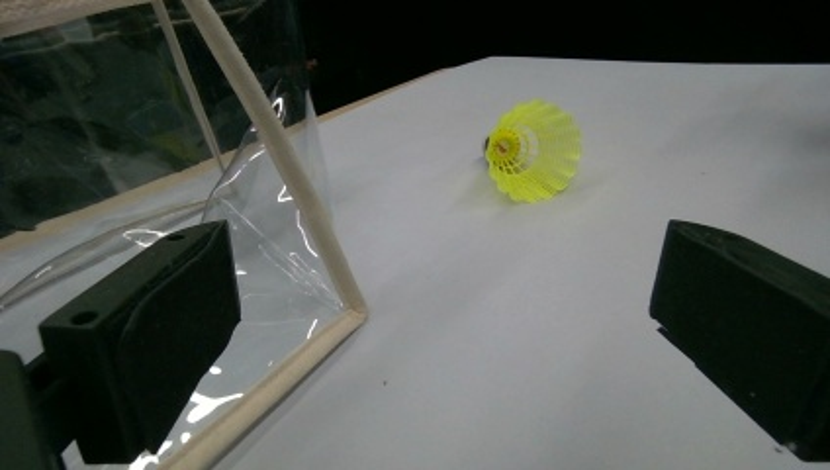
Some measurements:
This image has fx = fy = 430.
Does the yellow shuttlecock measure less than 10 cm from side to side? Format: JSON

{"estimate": true}

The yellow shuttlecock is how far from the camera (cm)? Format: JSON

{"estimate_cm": 28.5}

